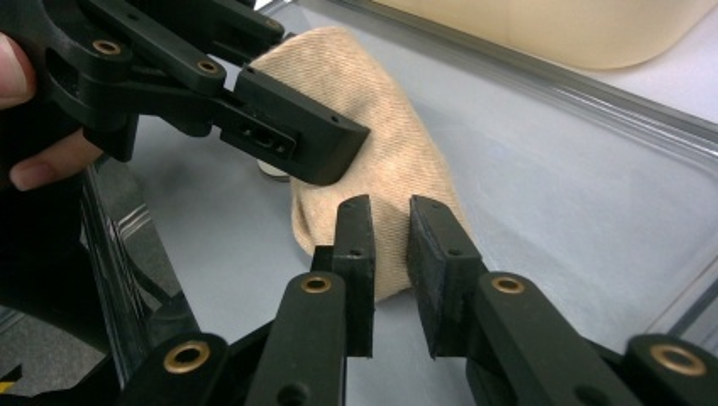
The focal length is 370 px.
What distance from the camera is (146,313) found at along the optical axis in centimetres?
14.5

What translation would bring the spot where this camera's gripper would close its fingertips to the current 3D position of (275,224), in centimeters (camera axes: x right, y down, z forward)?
(-4.3, 0.2, 4.2)

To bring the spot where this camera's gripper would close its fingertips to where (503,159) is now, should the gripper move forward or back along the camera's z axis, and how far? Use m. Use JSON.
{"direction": "forward", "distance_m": 0.027}

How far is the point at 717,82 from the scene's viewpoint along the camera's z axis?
13.3 cm

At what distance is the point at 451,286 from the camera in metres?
0.07

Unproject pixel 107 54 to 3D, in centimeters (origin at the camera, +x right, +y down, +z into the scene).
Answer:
(-5.4, -3.2, 7.8)

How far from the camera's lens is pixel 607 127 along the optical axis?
0.14 meters

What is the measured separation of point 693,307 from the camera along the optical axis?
0.313ft

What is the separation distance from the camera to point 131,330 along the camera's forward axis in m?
0.14

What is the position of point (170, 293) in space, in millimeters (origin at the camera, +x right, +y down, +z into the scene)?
(-76, 37, 149)

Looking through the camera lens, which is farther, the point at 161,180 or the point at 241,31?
the point at 161,180

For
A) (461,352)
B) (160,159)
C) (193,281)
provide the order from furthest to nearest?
(160,159) → (193,281) → (461,352)

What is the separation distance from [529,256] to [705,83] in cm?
9.6

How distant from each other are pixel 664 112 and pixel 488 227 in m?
0.08

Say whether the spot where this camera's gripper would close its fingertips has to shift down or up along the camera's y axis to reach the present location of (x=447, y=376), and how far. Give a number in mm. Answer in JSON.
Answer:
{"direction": "down", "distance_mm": 42}

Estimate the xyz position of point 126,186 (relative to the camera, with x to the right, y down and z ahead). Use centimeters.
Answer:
(-12.6, -0.9, 19.9)

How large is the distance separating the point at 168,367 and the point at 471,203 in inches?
4.26

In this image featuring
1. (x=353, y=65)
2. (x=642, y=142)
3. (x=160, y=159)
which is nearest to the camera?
(x=353, y=65)

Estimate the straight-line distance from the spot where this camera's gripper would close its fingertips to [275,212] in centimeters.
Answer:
6.3

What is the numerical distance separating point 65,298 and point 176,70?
36.6cm

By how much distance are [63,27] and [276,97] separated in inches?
1.79

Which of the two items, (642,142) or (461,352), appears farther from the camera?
(642,142)

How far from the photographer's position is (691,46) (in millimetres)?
145

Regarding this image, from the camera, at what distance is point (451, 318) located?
74 mm

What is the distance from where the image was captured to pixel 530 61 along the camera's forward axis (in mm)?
163

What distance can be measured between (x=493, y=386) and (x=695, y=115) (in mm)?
128
